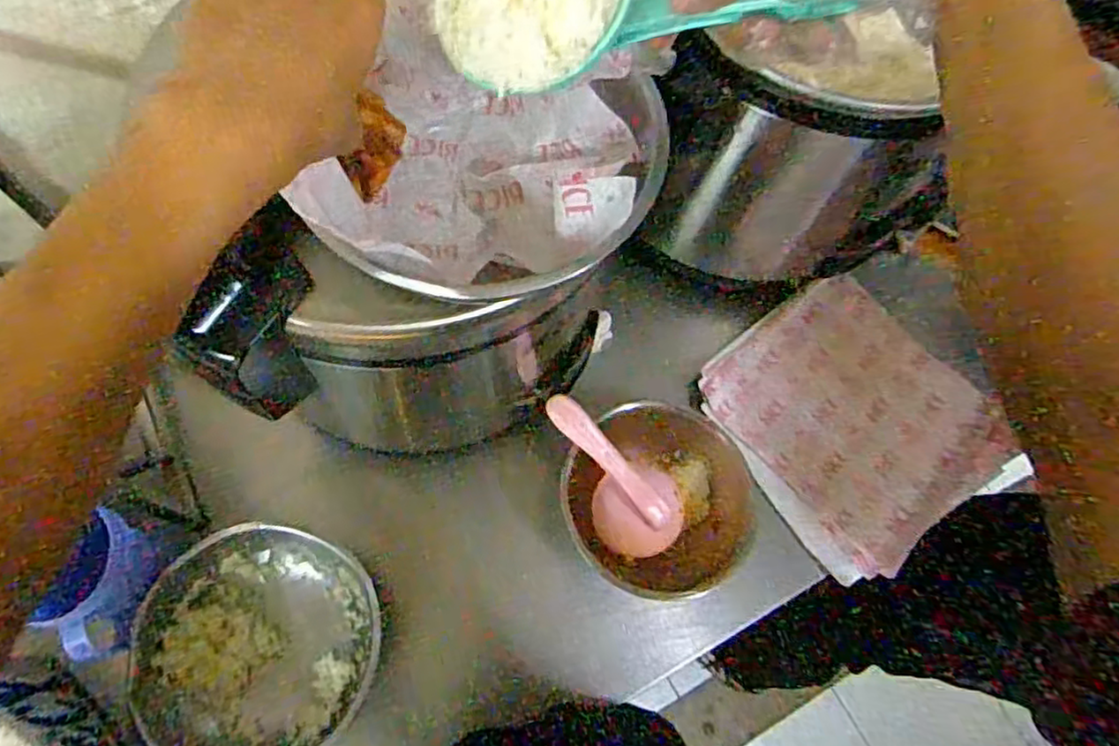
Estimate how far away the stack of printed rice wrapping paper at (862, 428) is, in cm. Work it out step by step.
Endpoints: (775, 308), (936, 523)
Real span ≈ 30.4 cm
Apparent span = √((936 − 775)² + (523 − 308)²) = 269 px
Focal length ≈ 680 px
Depth = focal length × real span / apparent span = 680 × 30.4 / 269 = 76.8 cm
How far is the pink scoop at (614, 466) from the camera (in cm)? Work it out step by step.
Endpoints: (566, 395), (643, 557)
Real span ≈ 17.9 cm
Apparent span = √((643 − 566)² + (557 − 395)²) = 179 px
Depth = focal length × real span / apparent span = 680 × 17.9 / 179 = 68.0 cm
